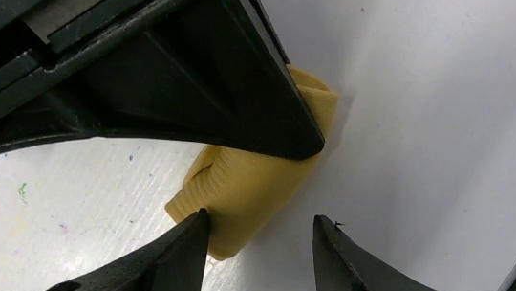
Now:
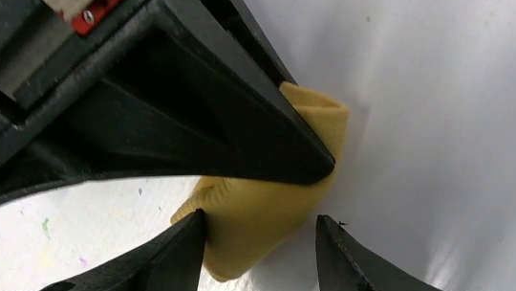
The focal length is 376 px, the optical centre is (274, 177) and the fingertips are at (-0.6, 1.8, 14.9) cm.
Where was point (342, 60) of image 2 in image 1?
[335, 47]
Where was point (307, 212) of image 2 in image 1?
[298, 186]
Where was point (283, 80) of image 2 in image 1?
[287, 58]
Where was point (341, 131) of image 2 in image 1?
[331, 114]
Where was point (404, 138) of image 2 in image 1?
[382, 124]
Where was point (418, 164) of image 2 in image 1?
[392, 149]
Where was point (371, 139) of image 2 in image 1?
[353, 124]
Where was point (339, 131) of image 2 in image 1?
[329, 114]
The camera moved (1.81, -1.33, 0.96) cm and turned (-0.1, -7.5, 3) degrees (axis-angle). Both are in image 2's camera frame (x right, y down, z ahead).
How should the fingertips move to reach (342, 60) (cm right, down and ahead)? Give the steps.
Match in image 1: (335, 47)
Lens distortion: small
Corrected for the turn = (335, 47) rotated by (0.1, 7.5, -3) degrees = (380, 38)
Parallax in x = 380 - 342 = 38 px
Pixels from centre = 380 - 274 = 106 px
Depth = (focal length × move right - pixels from centre × move ahead) / parallax = (376 × 1.81 - 106 × 0.96) / 38 = (680.56 - 101.76) / 38 = 578.8 / 38 = 15.2 cm
Right of the camera = (x - centre x) × depth / focal length = (342 - 274) × 15.2 / 376 = 2.7 cm
Down from the camera = (y - centre y) × depth / focal length = (60 - 177) × 15.2 / 376 = -4.7 cm
From the fingertips = (right, down, depth) - fingertips = (2.7, -4.7, 15.2) - (-0.6, 1.8, 14.9) = (3.3, -6.5, 0.3) cm
Between the fingers? no
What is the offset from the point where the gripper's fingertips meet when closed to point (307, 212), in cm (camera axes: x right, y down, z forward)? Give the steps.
Match in image 1: (298, 186)
Lens distortion: small
Corrected for the turn = (298, 186) rotated by (0.1, 7.5, -3) degrees = (349, 183)
Parallax in x = 349 - 307 = 42 px
Pixels from centre = 349 - 274 = 75 px
Depth = (focal length × move right - pixels from centre × move ahead) / parallax = (376 × 1.81 - 75 × 0.96) / 42 = (680.56 - 72) / 42 = 608.56 / 42 = 14.5 cm
Right of the camera = (x - centre x) × depth / focal length = (307 - 274) × 14.5 / 376 = 1.3 cm
Down from the camera = (y - centre y) × depth / focal length = (212 - 177) × 14.5 / 376 = 1.3 cm
From the fingertips = (right, down, depth) - fingertips = (1.3, 1.3, 14.5) - (-0.6, 1.8, 14.9) = (1.9, -0.5, -0.4) cm
Between the fingers? yes
